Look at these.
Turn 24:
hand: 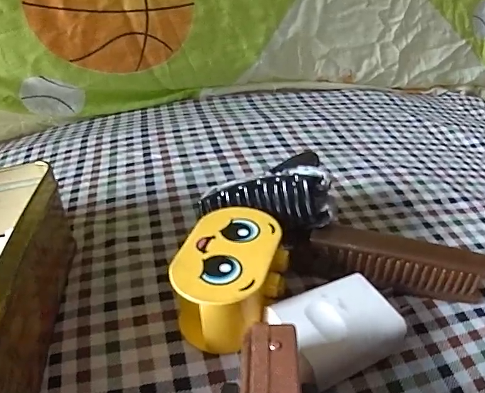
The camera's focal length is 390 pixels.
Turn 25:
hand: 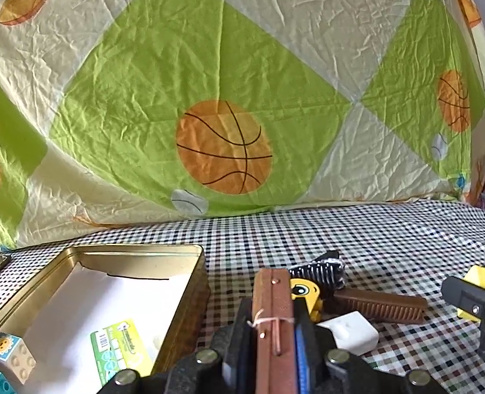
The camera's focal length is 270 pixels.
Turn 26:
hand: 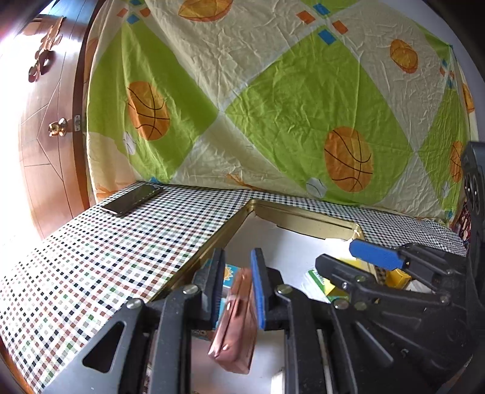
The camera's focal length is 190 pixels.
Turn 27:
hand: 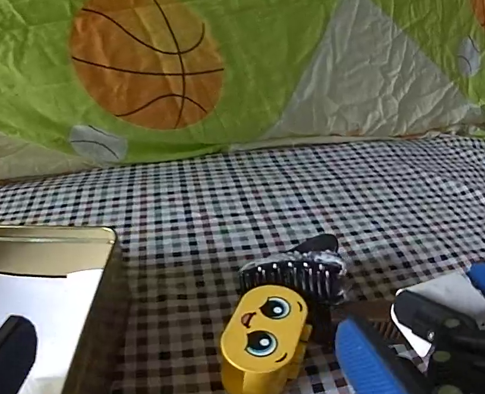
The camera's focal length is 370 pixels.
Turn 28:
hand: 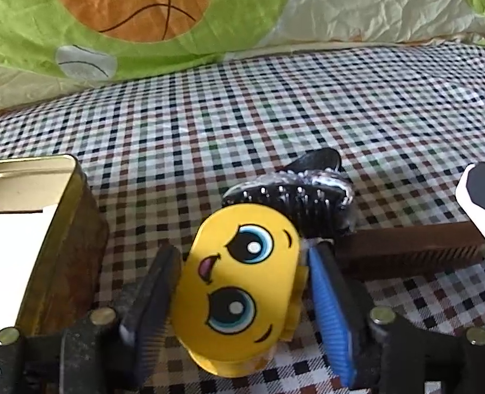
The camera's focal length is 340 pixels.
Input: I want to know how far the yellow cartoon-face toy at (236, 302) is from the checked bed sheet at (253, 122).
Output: 19 centimeters.
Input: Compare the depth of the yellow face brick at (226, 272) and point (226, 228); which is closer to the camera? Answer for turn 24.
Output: The yellow face brick at (226, 272).
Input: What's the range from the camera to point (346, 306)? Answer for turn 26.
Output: 6 centimeters.
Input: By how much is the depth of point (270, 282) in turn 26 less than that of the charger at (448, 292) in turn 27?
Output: 8 centimeters.
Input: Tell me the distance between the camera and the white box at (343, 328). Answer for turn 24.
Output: 13 centimeters.
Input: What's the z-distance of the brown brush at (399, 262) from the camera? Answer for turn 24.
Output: 17 centimeters.
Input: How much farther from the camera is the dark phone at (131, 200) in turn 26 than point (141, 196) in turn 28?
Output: 15 centimeters.
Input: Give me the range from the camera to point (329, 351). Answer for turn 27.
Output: 20 centimeters.
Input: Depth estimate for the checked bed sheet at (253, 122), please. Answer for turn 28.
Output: 27 centimeters.
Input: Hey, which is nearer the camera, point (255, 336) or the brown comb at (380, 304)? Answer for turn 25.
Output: Point (255, 336).
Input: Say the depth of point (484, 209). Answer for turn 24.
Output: 25 centimeters.
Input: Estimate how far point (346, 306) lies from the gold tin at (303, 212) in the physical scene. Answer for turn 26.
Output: 24 centimeters.
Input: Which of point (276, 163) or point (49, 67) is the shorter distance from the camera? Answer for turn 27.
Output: Point (49, 67).
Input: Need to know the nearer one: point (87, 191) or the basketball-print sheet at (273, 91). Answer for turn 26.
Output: The basketball-print sheet at (273, 91).
